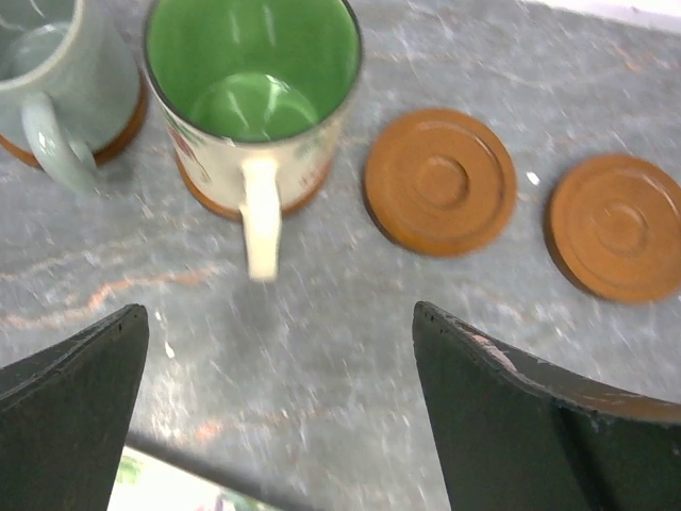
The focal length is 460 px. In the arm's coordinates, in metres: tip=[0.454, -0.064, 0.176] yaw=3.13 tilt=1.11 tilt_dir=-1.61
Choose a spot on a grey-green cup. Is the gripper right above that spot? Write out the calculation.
Grey-green cup: at (2, 37)
Spot straight below the gripper: (267, 339)
Offset right in the image ≈ -0.165 m
Offset up in the image ≈ 0.178 m
Image right, in the arm's axes = (cos(yaw), sin(yaw)) = (cos(3.13), sin(3.13)) = (-1.000, 0.012)
Image up, in the arm's axes = (-sin(yaw), cos(yaw)) = (-0.012, -1.000)
Move = offset right * image right + offset up * image up = -0.165 * (-1.000, 0.012) + 0.178 * (-0.012, -1.000) = (0.163, -0.180) m
New position = tip + move = (0.454, -0.064) + (0.163, -0.180) = (0.617, -0.244) m
Distance to move = sqrt(0.163^2 + (-0.180)^2) = 0.243 m
Lined up (within 0.02 m)? 0.243 >= 0.02, so no
